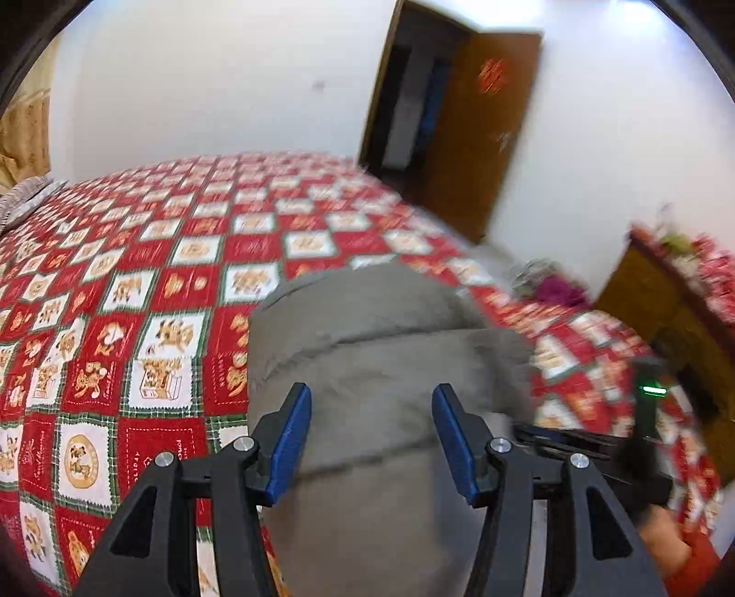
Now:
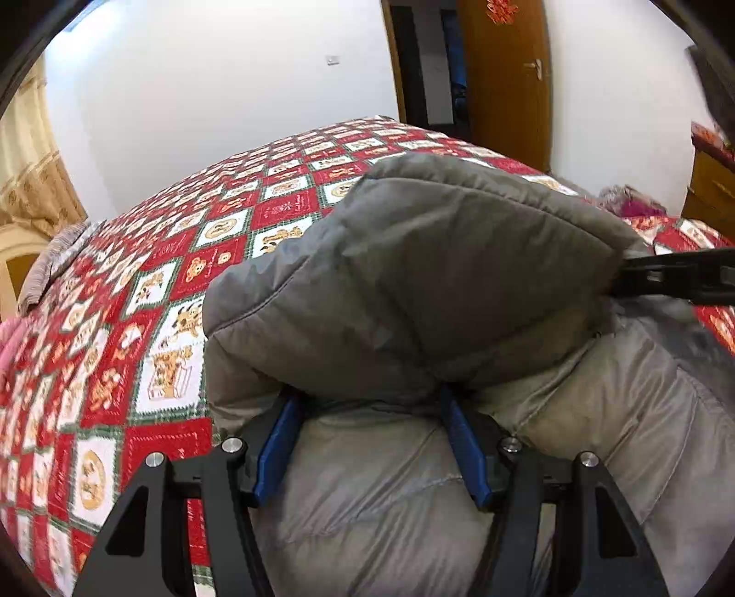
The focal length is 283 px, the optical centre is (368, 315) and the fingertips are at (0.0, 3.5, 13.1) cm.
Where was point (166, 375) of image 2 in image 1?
[157, 379]
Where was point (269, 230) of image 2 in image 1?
[240, 268]
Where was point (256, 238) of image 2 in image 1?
[228, 272]
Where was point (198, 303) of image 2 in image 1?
[179, 321]
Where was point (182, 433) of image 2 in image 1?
[178, 428]
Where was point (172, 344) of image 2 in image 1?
[160, 353]
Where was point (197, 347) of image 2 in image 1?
[185, 361]
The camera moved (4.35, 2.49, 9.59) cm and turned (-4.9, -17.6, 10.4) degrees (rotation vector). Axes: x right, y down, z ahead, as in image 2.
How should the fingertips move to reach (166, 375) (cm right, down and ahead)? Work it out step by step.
Same point in image 1: (157, 379)
Lens distortion: large, but it mostly cancels out here
With the camera's turn undone = (157, 379) rotated by (4.9, 17.6, -10.4) degrees = (282, 370)
Parallax in x = 282 − 166 = 116 px
Pixels from centre = 282 − 368 = -86 px
Depth = (focal length × move right − pixels from centre × move ahead) ÷ parallax = (283 × 4.35 − (-86) × 9.59) ÷ 116 = (1231.05 − (-824.74)) ÷ 116 = 2055.79 ÷ 116 = 17.7 cm
Right of the camera ≈ -15.9 cm
Down from the camera ≈ 4.7 cm
Offset = (right, down, depth) − fingertips = (-15.9, 4.7, 17.7) − (0.0, 3.5, 13.1) = (-15.9, 1.2, 4.6) cm
Would the fingertips close on that exact spot? no
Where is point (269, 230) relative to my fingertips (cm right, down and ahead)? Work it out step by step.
Same point in image 1: (240, 268)
Lens distortion: too large to triangulate
Depth by eye ≈ 32.4 cm
Right of the camera ≈ -12.2 cm
Down from the camera ≈ -10.5 cm
Offset = (right, down, depth) − fingertips = (-12.2, -10.5, 32.4) − (0.0, 3.5, 13.1) = (-12.2, -14.0, 19.3) cm
Would the fingertips close on that exact spot? no
